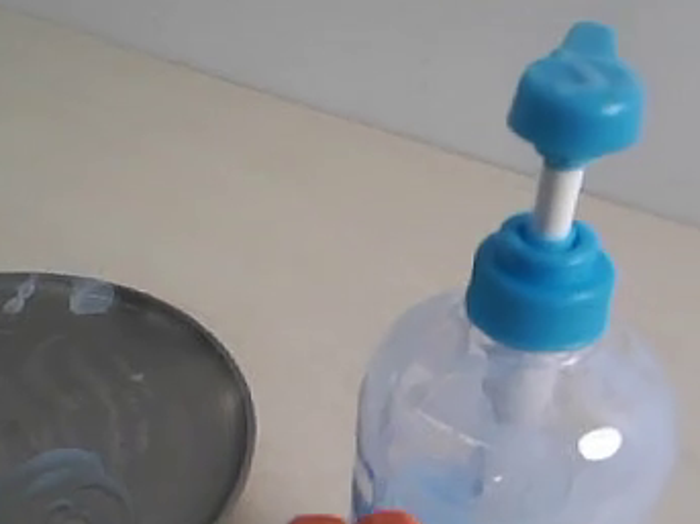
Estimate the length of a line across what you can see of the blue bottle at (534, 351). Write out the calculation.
Actual size ≈ 7.3 cm
Opposite edges: (410, 309), (669, 397)
Apparent size = √((669 − 410)² + (397 − 309)²) = 274 px
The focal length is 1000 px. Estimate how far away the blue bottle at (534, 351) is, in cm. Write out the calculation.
Depth = focal length × actual size ÷ apparent size = 1000 × 7.3 ÷ 274 = 26.6 cm
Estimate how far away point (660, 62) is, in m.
0.646
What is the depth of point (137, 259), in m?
0.630
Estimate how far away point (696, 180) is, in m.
0.674
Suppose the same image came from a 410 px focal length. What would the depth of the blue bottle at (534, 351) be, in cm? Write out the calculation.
Depth = focal length × actual size ÷ apparent size = 410 × 7.3 ÷ 274 = 10.9 cm
